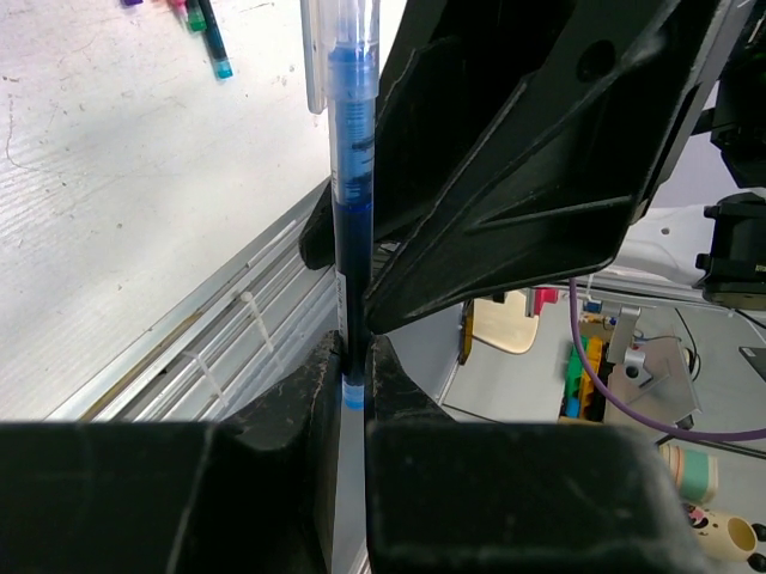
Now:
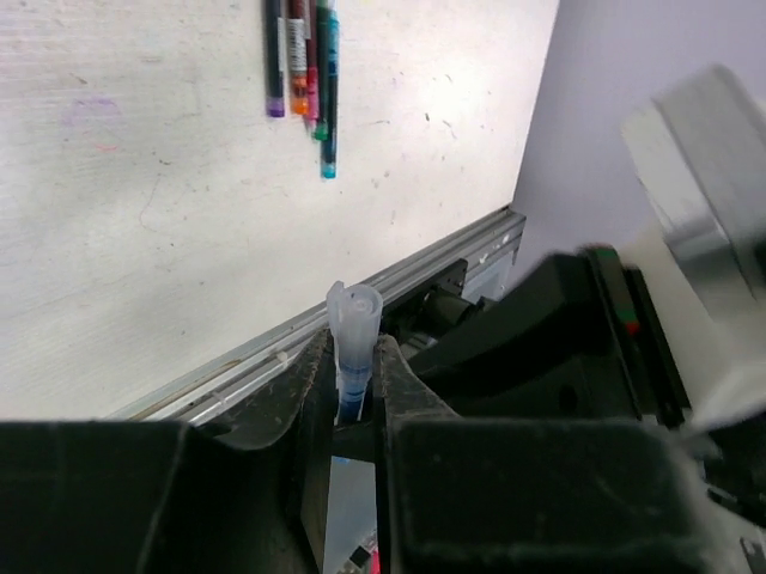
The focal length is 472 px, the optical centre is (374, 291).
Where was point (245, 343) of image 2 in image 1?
[199, 288]
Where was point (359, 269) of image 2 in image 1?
[298, 183]
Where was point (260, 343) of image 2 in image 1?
[217, 289]
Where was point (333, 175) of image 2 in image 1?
[229, 74]
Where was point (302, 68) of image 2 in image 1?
out of view
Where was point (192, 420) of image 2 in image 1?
[169, 385]
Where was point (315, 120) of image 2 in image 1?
[184, 5]
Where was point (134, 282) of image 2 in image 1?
[34, 237]
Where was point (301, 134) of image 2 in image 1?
[174, 27]
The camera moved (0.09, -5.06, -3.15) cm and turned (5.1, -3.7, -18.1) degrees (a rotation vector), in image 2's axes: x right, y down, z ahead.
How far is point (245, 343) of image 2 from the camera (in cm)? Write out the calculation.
Same point in image 1: (199, 288)
Lens distortion: small
Corrected for the turn = (199, 288) rotated by (-5.1, 3.7, 18.1) degrees = (236, 281)
Disparity in y = 281 - 343 = -62 px
Pixels from centre = 281 - 291 = -10 px
Depth = (focal length * move down - pixels from centre * move ahead) / disparity = (472 * (-5.06) - (-10) * (-3.15)) / (-62) = (-2388.32 - 31.5) / (-62) = -2419.82 / (-62) = 39.0 cm
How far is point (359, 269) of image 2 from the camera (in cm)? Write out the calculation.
Same point in image 1: (298, 183)
Lens distortion: small
Corrected for the turn = (298, 183) rotated by (-5.1, 3.7, 18.1) degrees = (359, 213)
Disparity in y = 213 - 269 = -56 px
Pixels from centre = 213 - 291 = -78 px
Depth = (focal length * move down - pixels from centre * move ahead) / disparity = (472 * (-5.06) - (-78) * (-3.15)) / (-56) = (-2388.32 - 245.7) / (-56) = -2634.02 / (-56) = 47.0 cm
